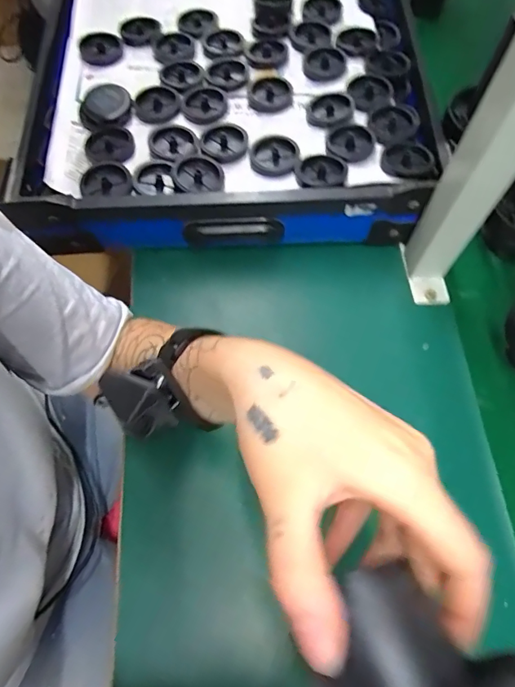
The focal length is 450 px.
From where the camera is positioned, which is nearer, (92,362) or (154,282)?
(92,362)

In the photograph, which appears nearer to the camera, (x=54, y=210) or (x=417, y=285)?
(x=54, y=210)

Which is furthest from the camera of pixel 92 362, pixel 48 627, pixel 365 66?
pixel 365 66

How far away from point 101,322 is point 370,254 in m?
0.313

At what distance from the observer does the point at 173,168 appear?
467 millimetres

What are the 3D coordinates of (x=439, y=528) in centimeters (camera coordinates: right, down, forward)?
(6.8, 6.9, 16.8)

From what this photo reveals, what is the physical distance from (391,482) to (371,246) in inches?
15.18

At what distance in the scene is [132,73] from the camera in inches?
20.82

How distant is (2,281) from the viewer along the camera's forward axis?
280mm

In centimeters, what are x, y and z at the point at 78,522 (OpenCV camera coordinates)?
(-18.9, 18.9, 47.4)

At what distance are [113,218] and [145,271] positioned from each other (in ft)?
0.227

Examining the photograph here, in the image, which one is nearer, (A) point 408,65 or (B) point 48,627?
(B) point 48,627

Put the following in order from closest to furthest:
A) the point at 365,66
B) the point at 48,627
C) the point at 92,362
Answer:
the point at 92,362 < the point at 48,627 < the point at 365,66

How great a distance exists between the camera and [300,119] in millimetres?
510

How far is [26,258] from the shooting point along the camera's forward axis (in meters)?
0.298

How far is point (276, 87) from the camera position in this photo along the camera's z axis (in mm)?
522

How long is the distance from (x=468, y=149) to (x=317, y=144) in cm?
15.1

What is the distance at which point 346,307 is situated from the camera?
49.1 cm

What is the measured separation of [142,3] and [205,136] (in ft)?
0.802

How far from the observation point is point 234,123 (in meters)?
0.503

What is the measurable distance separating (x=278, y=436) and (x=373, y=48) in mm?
543

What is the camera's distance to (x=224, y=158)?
474 millimetres

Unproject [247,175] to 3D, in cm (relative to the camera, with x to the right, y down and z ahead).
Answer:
(-1.1, -17.5, 46.8)
